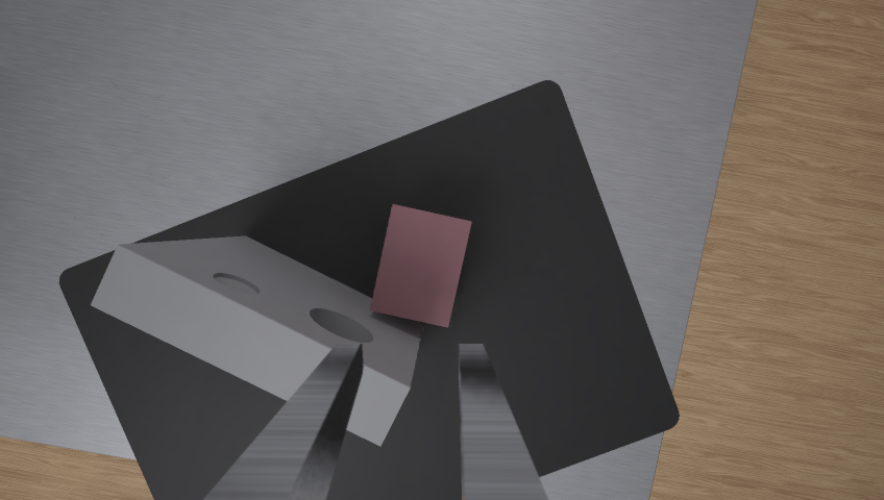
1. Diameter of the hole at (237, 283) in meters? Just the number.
0.030
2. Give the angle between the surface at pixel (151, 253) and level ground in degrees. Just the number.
89
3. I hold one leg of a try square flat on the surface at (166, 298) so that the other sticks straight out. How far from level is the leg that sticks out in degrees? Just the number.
90
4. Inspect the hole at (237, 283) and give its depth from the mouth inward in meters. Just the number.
0.003
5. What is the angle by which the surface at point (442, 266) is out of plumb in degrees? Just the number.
90
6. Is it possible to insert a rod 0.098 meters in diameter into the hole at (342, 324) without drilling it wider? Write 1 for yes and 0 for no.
0
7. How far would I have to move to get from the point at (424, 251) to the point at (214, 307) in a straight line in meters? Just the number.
0.157
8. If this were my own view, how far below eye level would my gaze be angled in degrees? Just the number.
86
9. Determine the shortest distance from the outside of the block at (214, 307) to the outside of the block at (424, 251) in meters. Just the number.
0.006
